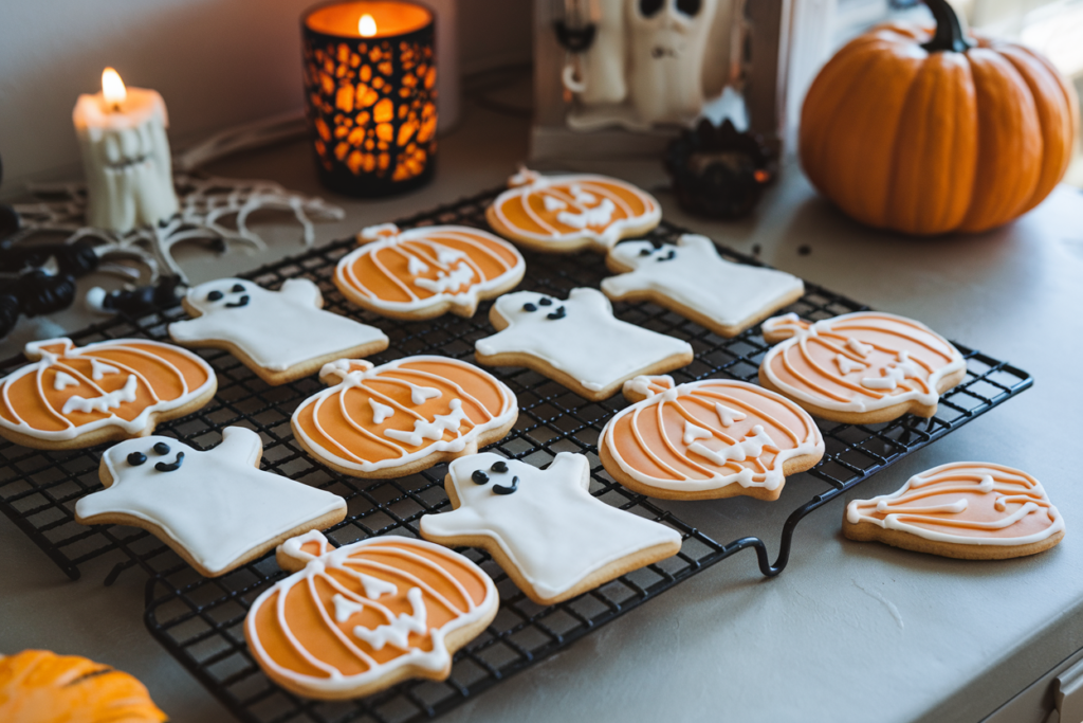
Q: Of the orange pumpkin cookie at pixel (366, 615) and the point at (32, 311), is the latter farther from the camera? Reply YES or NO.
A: YES.
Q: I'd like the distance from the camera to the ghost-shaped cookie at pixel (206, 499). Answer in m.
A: 0.503 metres.
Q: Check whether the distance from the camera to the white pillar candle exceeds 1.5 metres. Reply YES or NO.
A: NO.
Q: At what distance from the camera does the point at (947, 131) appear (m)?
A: 0.657 metres.
